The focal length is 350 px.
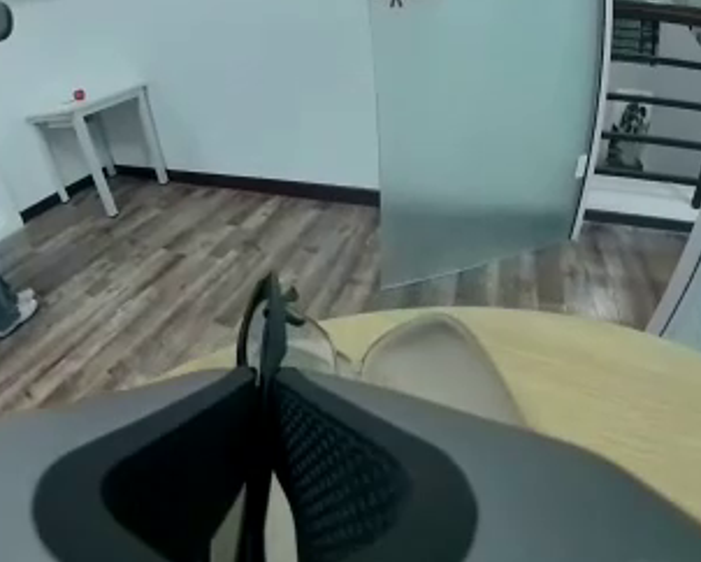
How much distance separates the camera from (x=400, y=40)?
0.80 meters

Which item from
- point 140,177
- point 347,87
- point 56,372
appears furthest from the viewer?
point 140,177

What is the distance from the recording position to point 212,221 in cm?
177.4

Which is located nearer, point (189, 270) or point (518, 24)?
point (518, 24)

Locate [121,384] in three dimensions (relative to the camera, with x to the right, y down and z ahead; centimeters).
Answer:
(-74.4, 38.6, 103.8)

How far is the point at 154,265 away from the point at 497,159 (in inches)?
59.59

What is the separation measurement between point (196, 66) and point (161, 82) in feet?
1.11

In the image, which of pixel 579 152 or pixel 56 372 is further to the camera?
pixel 579 152

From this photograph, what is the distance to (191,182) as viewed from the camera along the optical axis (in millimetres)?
2159

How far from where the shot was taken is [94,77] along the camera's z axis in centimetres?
183.5

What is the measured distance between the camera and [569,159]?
1.25 metres

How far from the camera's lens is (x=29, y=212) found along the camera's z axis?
1860 mm

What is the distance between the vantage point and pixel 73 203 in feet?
6.71

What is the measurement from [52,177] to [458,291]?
2.79 meters

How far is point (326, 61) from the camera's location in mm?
1392

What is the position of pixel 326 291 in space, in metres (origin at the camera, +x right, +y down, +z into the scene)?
(-0.092, 0.042, 1.377)

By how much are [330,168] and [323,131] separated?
0.20 m

